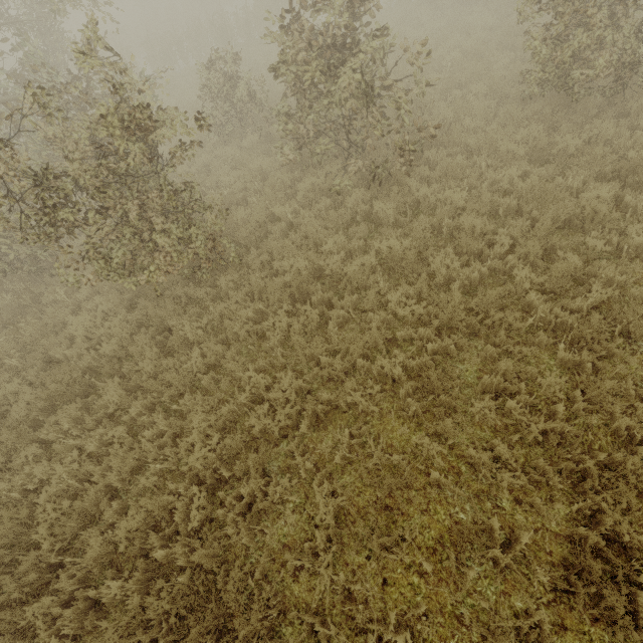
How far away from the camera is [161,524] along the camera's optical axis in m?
4.59

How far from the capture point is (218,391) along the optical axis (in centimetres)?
570

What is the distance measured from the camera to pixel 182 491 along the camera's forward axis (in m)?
4.54

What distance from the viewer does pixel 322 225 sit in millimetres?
7203

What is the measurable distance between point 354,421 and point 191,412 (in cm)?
266

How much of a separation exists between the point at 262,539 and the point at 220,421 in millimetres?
1753

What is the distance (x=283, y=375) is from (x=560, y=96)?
29.1 feet

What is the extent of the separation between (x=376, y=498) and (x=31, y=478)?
18.5ft

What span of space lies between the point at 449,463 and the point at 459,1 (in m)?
19.1

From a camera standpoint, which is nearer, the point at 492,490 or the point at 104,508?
the point at 492,490

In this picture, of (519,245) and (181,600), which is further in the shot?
(519,245)

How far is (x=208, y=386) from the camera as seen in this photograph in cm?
571

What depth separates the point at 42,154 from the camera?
8.46 metres

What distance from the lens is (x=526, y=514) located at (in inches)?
148

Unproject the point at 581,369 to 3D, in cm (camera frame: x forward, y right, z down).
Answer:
(447, 361, 66)

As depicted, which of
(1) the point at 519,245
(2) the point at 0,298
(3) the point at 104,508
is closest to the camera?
(3) the point at 104,508

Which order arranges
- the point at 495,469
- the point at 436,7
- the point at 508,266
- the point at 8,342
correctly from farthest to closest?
the point at 436,7 > the point at 8,342 > the point at 508,266 > the point at 495,469

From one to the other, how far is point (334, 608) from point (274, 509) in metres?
1.28

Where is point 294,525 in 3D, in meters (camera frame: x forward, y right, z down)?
(4.23, -0.35, 2.69)

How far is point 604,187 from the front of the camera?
584 centimetres

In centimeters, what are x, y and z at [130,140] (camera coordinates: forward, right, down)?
(482, -287, -272)

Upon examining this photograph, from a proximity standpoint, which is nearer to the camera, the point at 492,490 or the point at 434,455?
the point at 492,490

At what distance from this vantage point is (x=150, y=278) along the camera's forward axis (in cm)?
571
